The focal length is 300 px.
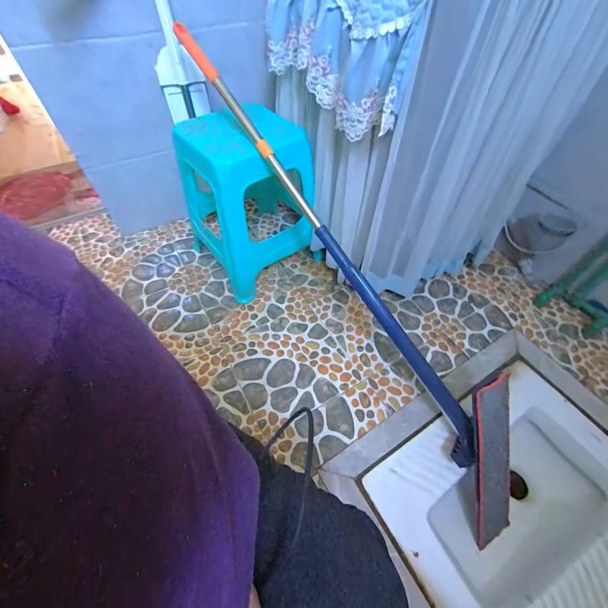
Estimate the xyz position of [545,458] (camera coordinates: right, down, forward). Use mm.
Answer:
(735, 470, 905)

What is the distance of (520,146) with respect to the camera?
0.751 m

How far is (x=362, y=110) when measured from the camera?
22.90 inches

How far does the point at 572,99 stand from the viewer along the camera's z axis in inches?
27.27

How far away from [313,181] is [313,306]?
38.9 centimetres

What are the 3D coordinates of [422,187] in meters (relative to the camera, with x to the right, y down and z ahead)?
(0.285, -0.279, 0.713)

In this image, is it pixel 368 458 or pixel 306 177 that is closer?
pixel 368 458

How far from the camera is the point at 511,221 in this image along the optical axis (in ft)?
3.440

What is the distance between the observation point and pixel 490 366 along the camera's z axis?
89.8cm

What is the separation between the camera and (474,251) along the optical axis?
1065 mm

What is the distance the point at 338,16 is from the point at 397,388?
0.850m

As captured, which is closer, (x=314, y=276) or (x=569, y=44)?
(x=569, y=44)

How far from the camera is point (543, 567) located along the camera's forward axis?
67.0 centimetres

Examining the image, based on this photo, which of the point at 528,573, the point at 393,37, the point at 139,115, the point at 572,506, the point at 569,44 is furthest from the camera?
the point at 139,115

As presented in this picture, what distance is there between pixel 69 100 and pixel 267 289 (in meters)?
0.805

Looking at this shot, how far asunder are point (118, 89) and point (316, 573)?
1.232m

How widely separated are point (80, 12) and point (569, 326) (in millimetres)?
1653

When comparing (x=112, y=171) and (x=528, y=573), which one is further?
(x=112, y=171)

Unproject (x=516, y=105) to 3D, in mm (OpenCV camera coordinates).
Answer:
(458, -427, 641)

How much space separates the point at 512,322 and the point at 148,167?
4.501 ft

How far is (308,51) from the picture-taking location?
0.666 meters

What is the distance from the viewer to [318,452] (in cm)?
71.1

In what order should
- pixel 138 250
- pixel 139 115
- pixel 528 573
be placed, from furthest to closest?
pixel 138 250, pixel 139 115, pixel 528 573
